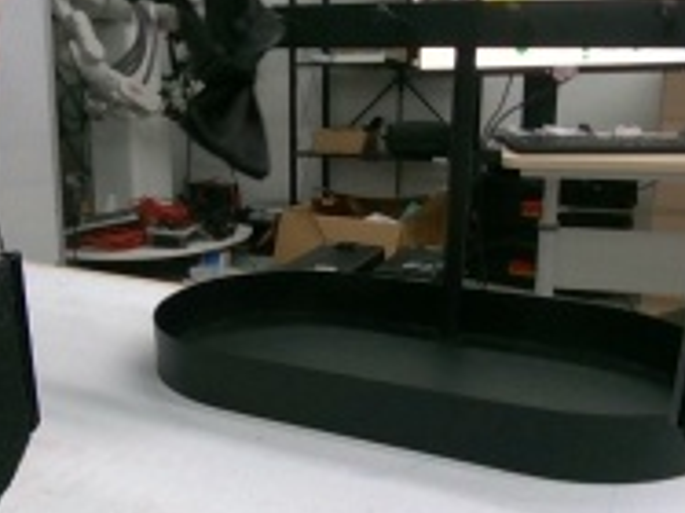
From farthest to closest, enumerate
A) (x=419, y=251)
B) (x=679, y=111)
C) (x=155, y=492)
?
(x=679, y=111)
(x=419, y=251)
(x=155, y=492)

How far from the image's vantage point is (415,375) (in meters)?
0.437

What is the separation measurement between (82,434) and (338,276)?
0.678 ft

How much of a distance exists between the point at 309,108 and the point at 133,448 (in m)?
3.289

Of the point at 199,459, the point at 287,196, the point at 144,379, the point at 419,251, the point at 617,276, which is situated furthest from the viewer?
the point at 287,196

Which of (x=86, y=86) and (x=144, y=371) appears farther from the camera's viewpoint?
(x=86, y=86)

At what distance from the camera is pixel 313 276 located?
0.515 m

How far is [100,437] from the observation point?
35.4 cm

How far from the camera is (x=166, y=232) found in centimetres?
304.0

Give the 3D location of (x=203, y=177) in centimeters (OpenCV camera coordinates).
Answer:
(-64.3, -35.9, 360.4)

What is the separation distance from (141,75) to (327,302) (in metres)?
2.621

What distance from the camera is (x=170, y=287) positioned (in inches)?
23.51

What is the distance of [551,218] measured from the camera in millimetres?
1866

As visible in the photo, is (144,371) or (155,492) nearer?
(155,492)

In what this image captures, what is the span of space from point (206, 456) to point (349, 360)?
0.439 feet

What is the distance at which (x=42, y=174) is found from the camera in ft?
7.589

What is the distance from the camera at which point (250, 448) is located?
348mm

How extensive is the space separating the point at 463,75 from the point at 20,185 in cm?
204.0

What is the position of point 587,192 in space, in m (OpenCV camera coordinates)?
(0.791, -0.208, 2.680)

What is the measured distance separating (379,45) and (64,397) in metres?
0.254

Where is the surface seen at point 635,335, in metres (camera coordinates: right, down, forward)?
(0.157, 0.043, 0.447)

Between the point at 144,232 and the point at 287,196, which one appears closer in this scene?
the point at 144,232

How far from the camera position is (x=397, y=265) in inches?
76.14
